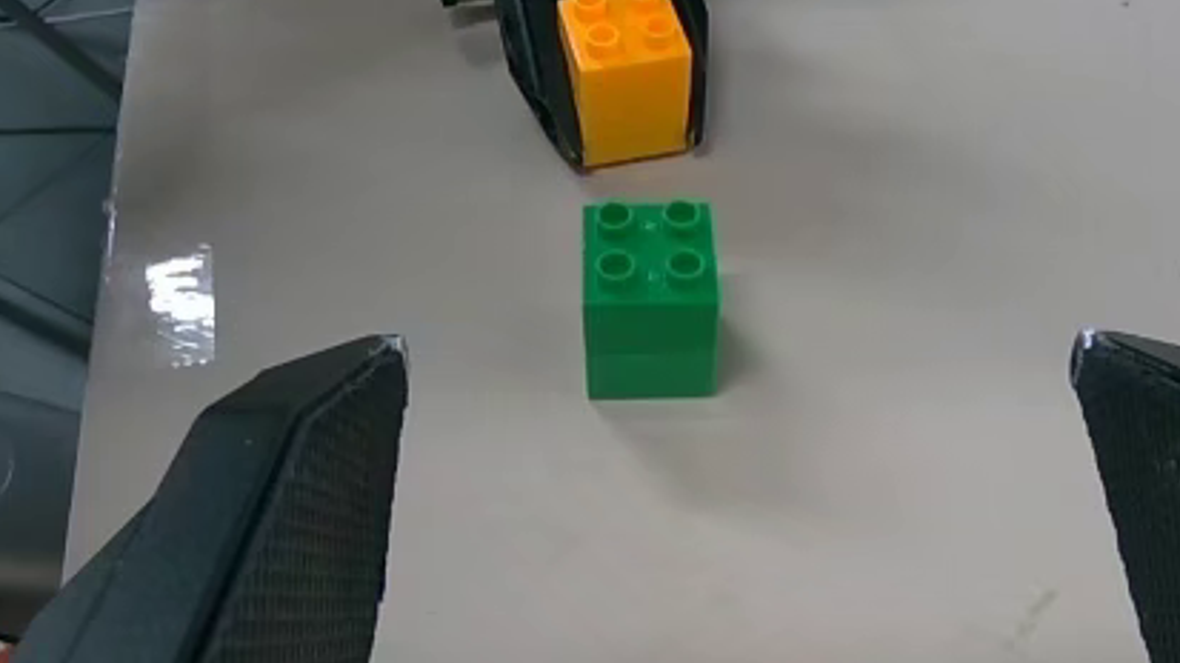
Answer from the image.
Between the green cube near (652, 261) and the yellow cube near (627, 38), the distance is 2.9 inches.
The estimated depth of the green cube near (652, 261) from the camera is 9.4 inches.
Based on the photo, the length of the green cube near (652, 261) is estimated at 1.6 inches.
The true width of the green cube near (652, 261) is 1.1 inches.
